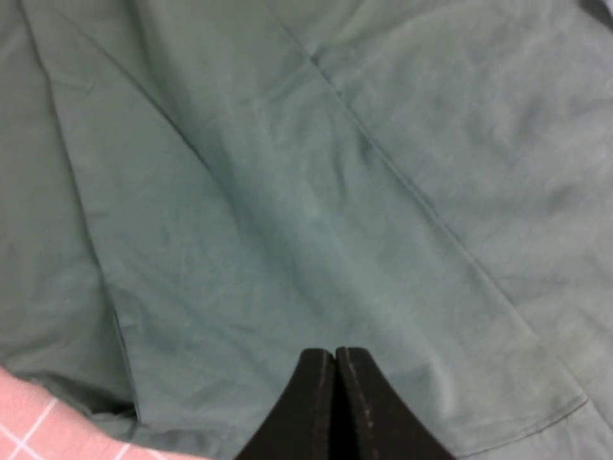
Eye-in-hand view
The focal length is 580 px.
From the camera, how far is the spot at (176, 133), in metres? 0.347 m
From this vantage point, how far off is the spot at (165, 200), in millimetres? 339 mm
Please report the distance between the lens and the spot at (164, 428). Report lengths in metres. 0.299 m
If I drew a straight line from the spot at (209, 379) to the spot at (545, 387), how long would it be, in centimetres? 18.3 cm
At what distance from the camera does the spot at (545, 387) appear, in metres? 0.315 m
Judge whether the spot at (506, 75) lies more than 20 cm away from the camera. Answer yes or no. yes
